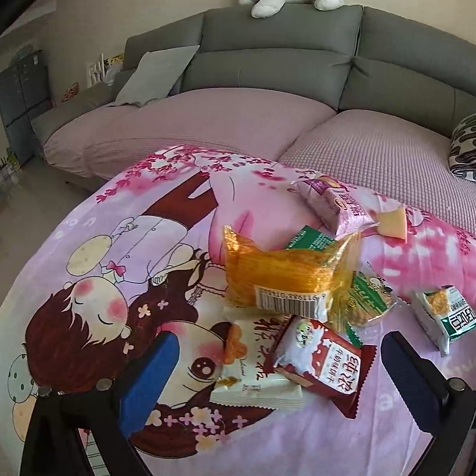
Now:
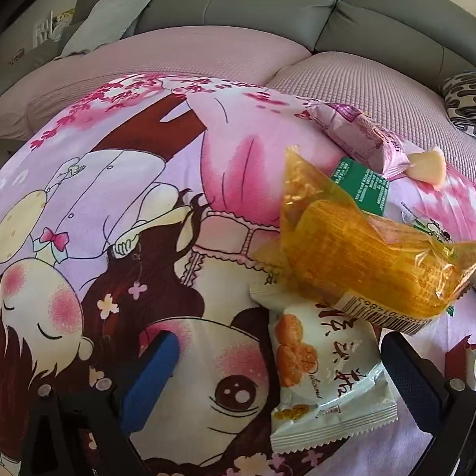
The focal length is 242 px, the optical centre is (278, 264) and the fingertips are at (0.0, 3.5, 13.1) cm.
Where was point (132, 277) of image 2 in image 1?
[160, 297]
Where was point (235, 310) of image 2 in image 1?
[214, 322]
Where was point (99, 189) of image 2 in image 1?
[146, 242]
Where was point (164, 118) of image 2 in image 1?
[191, 195]
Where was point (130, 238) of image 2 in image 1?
[162, 275]
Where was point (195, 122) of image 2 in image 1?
[212, 199]
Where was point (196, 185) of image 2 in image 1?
[204, 246]
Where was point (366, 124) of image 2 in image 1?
[330, 196]
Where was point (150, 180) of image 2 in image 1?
[177, 241]
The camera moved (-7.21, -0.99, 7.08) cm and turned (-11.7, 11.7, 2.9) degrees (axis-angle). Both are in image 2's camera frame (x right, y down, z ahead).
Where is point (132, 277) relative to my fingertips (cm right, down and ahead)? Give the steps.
Same point in image 1: (160, 297)
Lens distortion: noticeable, but triangulation still works here
Corrected for the turn = (160, 297) rotated by (11.7, -11.7, -2.9) degrees = (94, 256)
Disparity in x = 94 - 132 = -38 px
Pixels from centre = 94 - 278 = -184 px
Depth = (focal length * move right - pixels from centre * move ahead) / disparity = (242 * (-7.21) - (-184) * 7.08) / (-38) = (-1744.82 - (-1302.72)) / (-38) = -442.1 / (-38) = 11.6 cm
Right of the camera ~ -8.1 cm
Down from the camera ~ 0.7 cm
Offset = (right, down, depth) - fingertips = (-8.1, 0.7, 11.6) - (0.0, 3.5, 13.1) = (-8.1, -2.8, -1.5) cm
Between the fingers? no
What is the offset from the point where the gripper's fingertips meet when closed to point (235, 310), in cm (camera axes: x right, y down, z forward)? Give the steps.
Same point in image 1: (214, 322)
Lens distortion: small
Corrected for the turn = (214, 322) rotated by (11.7, -11.7, -2.9) degrees = (162, 278)
Disparity in x = 162 - 235 = -73 px
Pixels from centre = 162 - 278 = -116 px
Depth = (focal length * move right - pixels from centre * move ahead) / disparity = (242 * (-7.21) - (-116) * 7.08) / (-73) = (-1744.82 - (-821.28)) / (-73) = -923.54 / (-73) = 12.7 cm
Right of the camera = (x - centre x) * depth / focal length = (235 - 278) * 12.7 / 242 = -2.3 cm
Down from the camera = (y - centre y) * depth / focal length = (310 - 264) * 12.7 / 242 = 2.4 cm
Offset = (right, down, depth) - fingertips = (-2.3, 2.4, 12.7) - (0.0, 3.5, 13.1) = (-2.3, -1.1, -0.4) cm
Between the fingers? maybe
